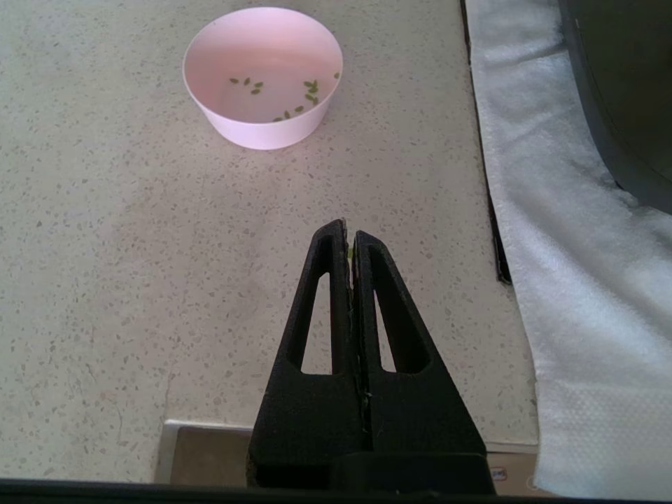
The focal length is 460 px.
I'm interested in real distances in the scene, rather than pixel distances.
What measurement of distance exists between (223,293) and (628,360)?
26.6 cm

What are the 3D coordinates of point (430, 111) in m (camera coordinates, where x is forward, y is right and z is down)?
(0.395, 0.079, -0.119)

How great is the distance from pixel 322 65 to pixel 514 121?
0.531ft

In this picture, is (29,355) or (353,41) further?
(353,41)

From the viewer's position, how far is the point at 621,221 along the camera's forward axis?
34.5 centimetres

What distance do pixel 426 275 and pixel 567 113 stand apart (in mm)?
188

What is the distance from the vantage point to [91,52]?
0.396 metres

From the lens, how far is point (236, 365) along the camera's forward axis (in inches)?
11.38

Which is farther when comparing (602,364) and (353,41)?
(353,41)

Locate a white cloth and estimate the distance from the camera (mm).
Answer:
[607, 293], 317 mm

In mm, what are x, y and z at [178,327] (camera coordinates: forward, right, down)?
(296, -104, 50)

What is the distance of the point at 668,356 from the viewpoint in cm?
30.7

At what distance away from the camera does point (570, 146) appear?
1.219 feet

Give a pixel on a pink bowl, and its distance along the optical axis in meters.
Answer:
(263, 74), 0.391 meters

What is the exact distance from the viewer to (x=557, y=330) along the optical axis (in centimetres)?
31.2

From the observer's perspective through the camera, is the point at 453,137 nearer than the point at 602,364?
No

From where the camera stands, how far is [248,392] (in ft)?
0.927

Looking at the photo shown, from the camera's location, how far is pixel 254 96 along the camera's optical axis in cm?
38.1

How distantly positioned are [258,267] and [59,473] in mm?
174
